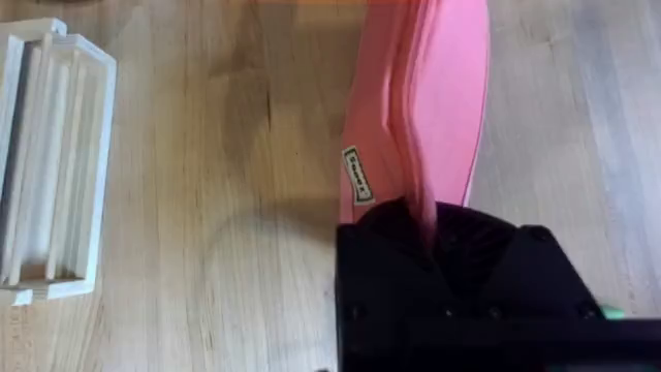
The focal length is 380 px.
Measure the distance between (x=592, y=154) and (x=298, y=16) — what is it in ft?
0.782

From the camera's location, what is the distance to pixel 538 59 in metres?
0.275

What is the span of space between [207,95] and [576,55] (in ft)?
0.910

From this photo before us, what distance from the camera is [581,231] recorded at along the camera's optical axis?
0.254m

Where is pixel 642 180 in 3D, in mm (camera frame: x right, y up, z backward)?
(214, 7, -255)

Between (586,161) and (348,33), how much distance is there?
0.194 metres

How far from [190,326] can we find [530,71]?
30.8 centimetres

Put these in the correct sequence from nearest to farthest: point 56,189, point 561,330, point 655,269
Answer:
point 561,330, point 655,269, point 56,189

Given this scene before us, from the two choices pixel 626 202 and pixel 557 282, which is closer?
pixel 557 282

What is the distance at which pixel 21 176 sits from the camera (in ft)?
0.841

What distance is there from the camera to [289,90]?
290 mm

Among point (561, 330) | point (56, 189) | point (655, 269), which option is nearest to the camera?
point (561, 330)

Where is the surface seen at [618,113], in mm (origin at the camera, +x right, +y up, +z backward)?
(203, 54, -263)

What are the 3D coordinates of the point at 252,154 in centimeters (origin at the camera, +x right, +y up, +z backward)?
(-5.7, 2.7, -28.5)

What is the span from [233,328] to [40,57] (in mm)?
235

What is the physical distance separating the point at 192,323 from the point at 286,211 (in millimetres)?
105

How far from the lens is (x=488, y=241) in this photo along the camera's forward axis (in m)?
0.134

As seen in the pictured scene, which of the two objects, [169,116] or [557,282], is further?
[169,116]

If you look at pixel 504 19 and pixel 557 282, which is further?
pixel 504 19

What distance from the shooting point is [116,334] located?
0.276 meters

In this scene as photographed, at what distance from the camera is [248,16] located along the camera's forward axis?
0.303 m

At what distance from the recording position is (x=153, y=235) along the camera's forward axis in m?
0.285

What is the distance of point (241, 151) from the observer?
11.29 inches
